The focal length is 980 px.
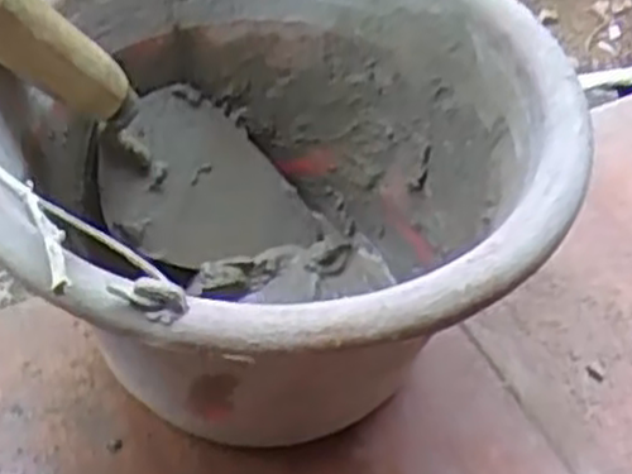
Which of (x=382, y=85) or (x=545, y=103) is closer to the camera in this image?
(x=545, y=103)

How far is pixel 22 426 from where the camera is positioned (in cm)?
45.9

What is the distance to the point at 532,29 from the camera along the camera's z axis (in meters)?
0.422

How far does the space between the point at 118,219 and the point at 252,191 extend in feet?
0.248

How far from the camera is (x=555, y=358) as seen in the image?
50.8cm

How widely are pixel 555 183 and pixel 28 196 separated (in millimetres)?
187

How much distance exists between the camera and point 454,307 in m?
0.334

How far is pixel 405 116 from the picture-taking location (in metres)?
0.486

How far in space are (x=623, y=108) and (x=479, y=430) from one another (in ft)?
0.822

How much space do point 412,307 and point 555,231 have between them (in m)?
0.064

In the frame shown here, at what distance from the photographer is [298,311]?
1.061 ft

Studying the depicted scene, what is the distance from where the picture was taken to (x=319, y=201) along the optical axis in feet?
1.788

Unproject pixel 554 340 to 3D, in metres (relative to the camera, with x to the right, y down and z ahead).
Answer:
(0.118, 0.053, 0.514)

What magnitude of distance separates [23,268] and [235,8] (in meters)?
0.205

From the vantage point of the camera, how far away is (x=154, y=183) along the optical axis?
485 millimetres

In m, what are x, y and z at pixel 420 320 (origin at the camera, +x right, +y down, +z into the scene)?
(0.034, 0.028, 0.329)

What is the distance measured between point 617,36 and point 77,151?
0.444 meters

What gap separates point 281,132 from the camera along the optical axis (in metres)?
0.524

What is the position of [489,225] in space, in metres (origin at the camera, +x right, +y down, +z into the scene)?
(0.072, -0.004, 0.426)

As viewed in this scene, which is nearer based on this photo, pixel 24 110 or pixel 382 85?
pixel 24 110
